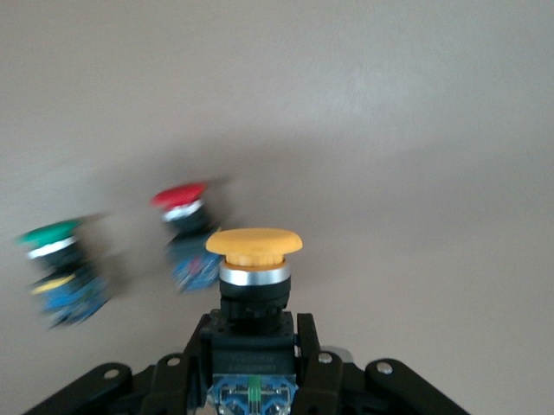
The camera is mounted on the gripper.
- Is the red button less than 62 cm from the camera? (Y/N)
If something is missing from the image, reply can't see it.
- Y.
- At which pixel can you see the yellow button, and how far away, in cm? If something is missing from the image, reply can't see it.
- column 253, row 244, 13 cm
- Tell me how far into the scene the point at column 248, row 277 sits, measured from the camera.
- 13 cm.
